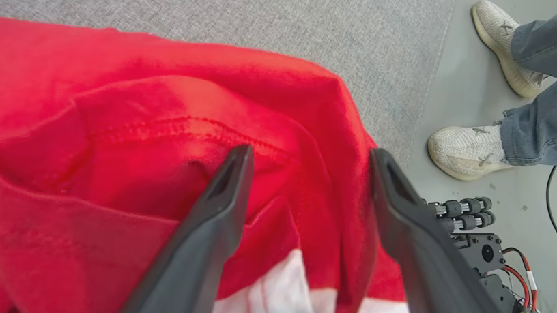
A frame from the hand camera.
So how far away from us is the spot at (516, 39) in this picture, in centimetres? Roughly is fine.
70
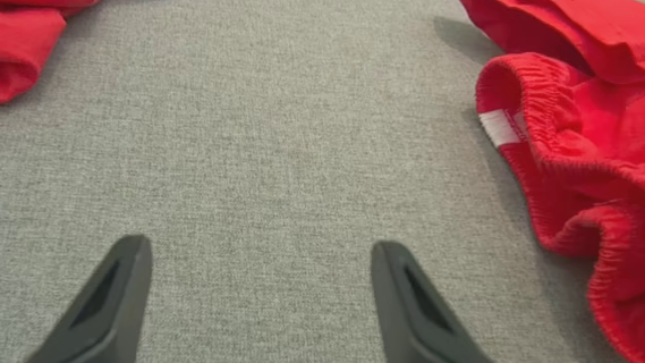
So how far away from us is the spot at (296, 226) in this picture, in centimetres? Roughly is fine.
22
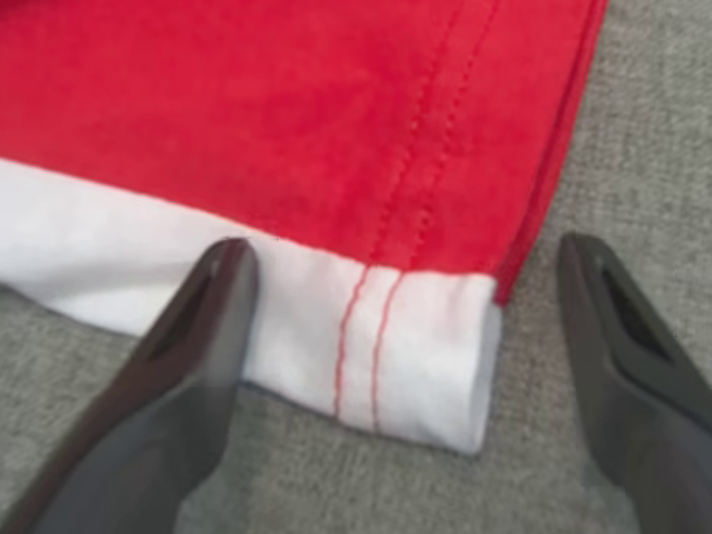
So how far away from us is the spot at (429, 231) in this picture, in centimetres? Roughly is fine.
9
